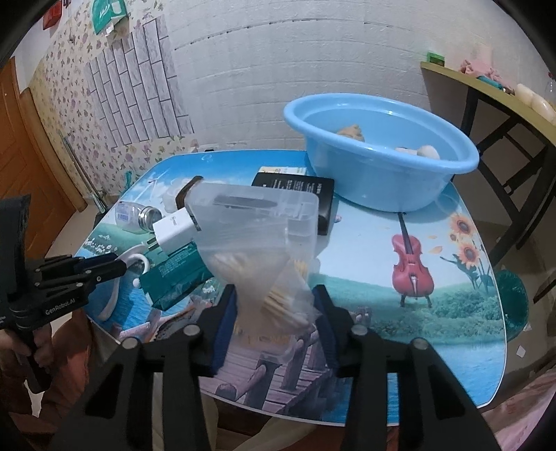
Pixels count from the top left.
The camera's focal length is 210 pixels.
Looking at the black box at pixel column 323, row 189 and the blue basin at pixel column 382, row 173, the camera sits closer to the blue basin.
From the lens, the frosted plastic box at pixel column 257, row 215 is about 0.160 m away.
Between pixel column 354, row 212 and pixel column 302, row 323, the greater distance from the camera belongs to pixel column 354, row 212.
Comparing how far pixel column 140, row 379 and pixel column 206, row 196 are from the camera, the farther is pixel column 206, row 196.
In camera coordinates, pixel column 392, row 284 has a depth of 0.166 m.
